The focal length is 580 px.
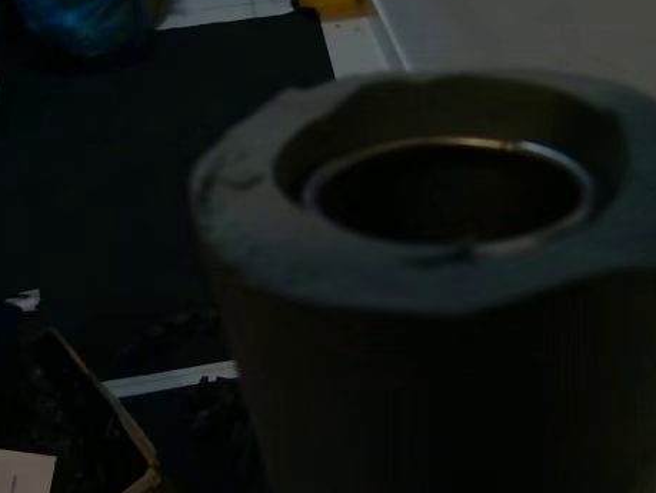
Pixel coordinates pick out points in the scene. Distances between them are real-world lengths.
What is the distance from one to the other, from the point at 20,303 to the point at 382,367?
1.113 metres

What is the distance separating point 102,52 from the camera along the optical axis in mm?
1595

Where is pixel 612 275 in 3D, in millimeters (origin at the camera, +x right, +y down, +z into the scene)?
(39, 4, 77)

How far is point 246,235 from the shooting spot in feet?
0.299

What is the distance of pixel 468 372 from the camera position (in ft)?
0.304

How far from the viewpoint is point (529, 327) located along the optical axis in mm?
78

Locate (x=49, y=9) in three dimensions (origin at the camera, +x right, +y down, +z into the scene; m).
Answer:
(-0.709, -0.605, 1.559)

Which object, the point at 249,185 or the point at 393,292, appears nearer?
the point at 393,292

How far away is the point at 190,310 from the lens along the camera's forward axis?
1015 mm

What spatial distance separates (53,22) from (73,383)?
1.176m

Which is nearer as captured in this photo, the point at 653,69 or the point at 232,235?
the point at 232,235

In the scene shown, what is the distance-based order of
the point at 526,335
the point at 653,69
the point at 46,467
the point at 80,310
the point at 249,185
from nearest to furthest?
the point at 526,335
the point at 249,185
the point at 653,69
the point at 46,467
the point at 80,310

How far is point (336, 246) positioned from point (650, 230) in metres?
0.046

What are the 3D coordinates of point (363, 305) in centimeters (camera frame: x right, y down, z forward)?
(0.5, 0.8, 7.8)

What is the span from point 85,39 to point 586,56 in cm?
138.0

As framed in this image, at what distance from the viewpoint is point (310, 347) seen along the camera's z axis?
0.087 meters

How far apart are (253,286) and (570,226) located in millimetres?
50

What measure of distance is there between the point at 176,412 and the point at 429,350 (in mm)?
866

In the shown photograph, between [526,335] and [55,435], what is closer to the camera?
[526,335]

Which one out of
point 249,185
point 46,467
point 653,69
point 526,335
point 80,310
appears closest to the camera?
point 526,335

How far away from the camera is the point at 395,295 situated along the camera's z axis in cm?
7.9

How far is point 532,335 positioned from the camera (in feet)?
0.260

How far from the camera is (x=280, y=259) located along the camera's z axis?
0.086 metres
